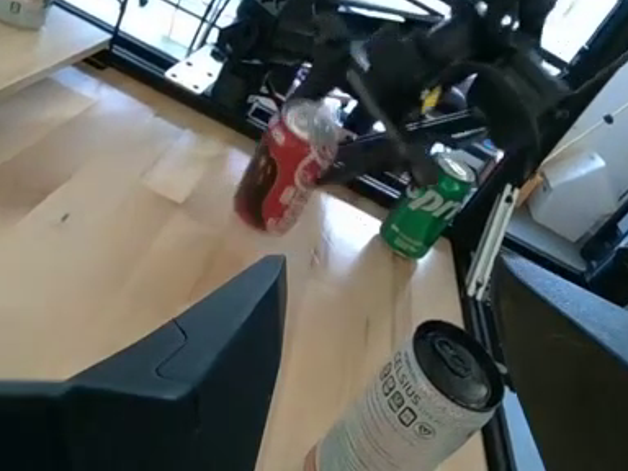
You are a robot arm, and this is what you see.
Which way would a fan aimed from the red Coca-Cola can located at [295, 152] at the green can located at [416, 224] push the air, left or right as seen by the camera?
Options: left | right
right

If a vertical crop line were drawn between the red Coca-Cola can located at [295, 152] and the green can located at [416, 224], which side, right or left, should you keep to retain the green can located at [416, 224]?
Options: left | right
right

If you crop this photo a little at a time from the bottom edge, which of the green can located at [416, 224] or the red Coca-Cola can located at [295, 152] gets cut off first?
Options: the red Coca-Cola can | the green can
the green can

